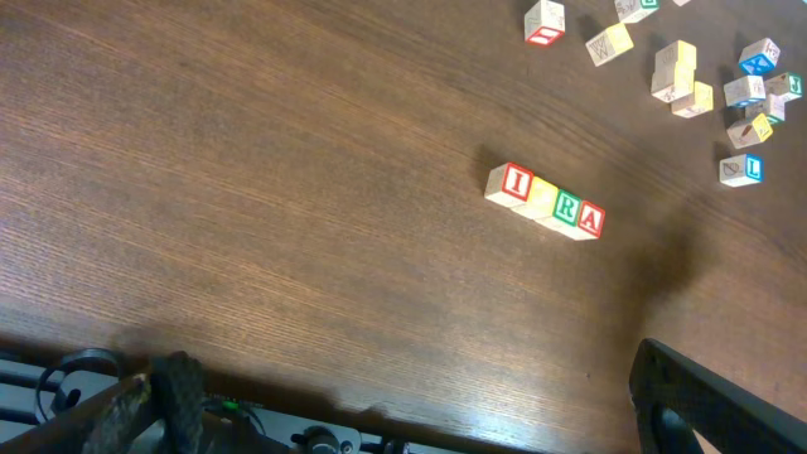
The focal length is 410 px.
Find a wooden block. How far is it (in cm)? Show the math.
Pixel: (508, 178)
Opposite edges: (503, 206), (514, 164)
Size in the image = √((514 − 503)² + (206 − 164)²) = 43 px
Actual size ≈ 4.1 cm
Depth = focal length × actual size ÷ size in the image = 410 × 4.1 ÷ 43 = 39.1 cm
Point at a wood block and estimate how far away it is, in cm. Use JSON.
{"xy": [749, 131], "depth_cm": 52.4}
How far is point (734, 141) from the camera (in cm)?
54.4
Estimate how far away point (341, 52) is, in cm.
36.6
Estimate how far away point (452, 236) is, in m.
0.384
